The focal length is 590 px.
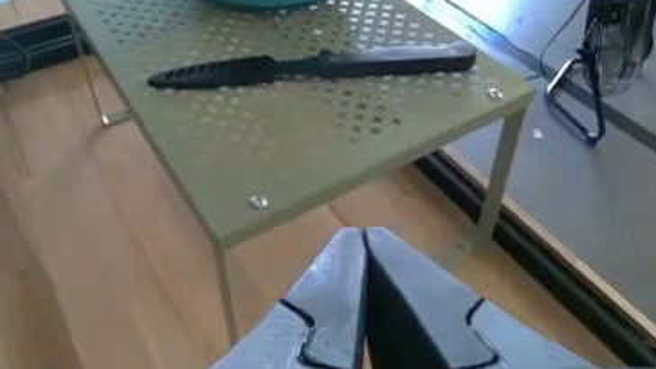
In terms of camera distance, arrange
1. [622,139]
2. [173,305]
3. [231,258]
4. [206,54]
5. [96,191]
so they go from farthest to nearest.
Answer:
[622,139] > [96,191] > [231,258] > [173,305] > [206,54]

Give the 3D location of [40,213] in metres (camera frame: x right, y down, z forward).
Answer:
(-0.248, 0.025, 0.495)

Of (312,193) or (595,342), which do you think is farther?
(595,342)

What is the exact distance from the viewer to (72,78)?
2.078ft

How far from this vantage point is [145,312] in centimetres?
43.1

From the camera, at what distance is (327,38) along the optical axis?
0.42 m

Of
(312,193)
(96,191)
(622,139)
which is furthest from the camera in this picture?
(622,139)

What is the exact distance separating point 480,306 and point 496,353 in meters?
0.01

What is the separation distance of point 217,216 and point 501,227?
26.6 centimetres

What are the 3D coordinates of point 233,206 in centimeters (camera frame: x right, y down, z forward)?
(-5.0, 1.1, 30.7)

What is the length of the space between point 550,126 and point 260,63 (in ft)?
5.57

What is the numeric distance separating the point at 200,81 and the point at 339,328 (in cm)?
32.7

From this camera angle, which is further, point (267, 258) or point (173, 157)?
point (267, 258)

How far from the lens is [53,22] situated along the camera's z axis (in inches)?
26.75

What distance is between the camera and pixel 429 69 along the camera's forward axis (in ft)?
1.27

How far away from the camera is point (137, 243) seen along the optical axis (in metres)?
0.47

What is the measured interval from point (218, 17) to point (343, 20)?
9.5cm

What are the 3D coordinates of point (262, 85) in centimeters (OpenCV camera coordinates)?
(-4.4, -6.6, 38.0)

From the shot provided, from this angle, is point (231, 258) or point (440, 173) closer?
point (231, 258)

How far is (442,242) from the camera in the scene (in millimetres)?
483

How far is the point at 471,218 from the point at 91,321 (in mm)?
312

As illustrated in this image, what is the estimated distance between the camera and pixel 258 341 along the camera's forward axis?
0.06 meters

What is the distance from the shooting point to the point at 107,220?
49.2cm
